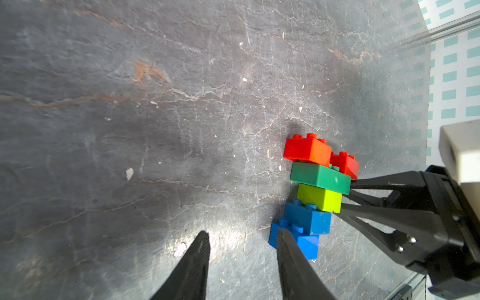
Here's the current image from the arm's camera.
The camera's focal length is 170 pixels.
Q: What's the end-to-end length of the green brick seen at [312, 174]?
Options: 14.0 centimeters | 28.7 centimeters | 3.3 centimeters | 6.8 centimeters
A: 6.8 centimeters
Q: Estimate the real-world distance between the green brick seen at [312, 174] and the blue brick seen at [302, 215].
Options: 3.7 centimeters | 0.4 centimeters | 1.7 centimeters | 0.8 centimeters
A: 3.7 centimeters
